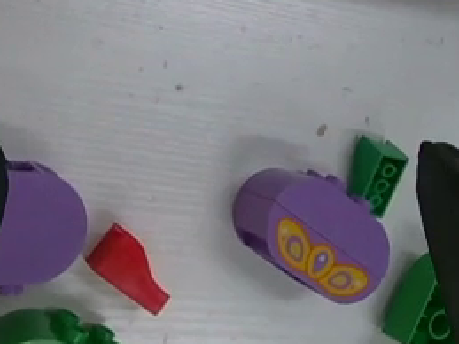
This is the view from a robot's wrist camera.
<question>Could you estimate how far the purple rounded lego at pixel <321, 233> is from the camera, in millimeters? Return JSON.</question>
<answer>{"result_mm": 278}</answer>
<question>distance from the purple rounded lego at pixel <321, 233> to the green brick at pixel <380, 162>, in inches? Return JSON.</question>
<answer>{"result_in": 1.9}</answer>
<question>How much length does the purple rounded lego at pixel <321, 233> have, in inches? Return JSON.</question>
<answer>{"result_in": 2.7}</answer>
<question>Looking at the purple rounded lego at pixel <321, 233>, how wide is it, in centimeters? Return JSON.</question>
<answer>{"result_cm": 4.1}</answer>
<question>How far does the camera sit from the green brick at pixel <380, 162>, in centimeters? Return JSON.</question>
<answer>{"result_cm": 30.6}</answer>
